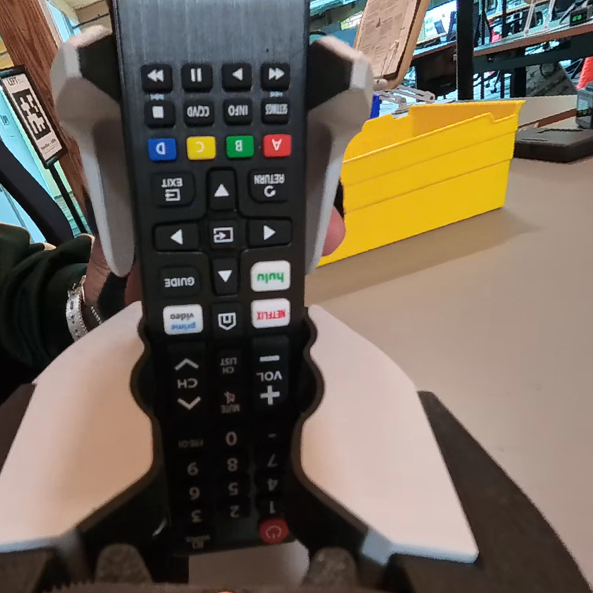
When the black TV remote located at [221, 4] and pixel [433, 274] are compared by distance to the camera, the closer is the black TV remote located at [221, 4].
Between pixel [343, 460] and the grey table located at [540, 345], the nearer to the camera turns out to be pixel [343, 460].
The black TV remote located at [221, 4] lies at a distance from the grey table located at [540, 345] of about twenty-seven centimetres.
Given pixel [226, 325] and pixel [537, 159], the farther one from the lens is pixel [537, 159].
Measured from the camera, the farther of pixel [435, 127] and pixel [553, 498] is pixel [435, 127].
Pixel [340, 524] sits seven centimetres from the camera.
